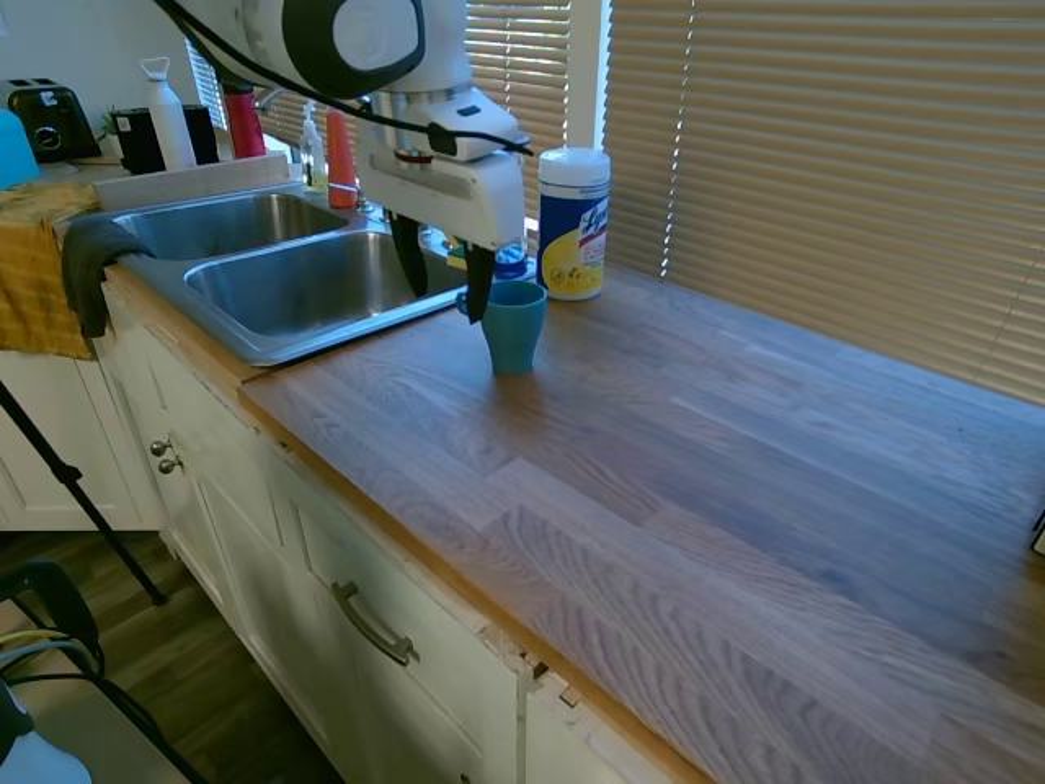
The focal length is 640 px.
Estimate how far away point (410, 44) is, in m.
0.452
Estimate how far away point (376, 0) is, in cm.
42.1
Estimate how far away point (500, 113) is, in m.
0.528
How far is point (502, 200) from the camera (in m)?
0.528
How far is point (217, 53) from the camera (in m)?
0.478
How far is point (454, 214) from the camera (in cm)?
56.6
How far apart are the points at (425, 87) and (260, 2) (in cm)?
12.8
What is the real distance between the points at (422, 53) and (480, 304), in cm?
23.5
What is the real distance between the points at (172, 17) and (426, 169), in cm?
21.2
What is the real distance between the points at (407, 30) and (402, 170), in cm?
15.6
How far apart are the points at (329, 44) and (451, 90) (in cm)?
12.0
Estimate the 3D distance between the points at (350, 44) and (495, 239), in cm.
18.1
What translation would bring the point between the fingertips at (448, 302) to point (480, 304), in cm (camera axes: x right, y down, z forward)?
3.7, 0.7, -3.8
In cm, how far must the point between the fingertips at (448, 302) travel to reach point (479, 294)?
6.1
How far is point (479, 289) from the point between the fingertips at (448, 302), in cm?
6.5
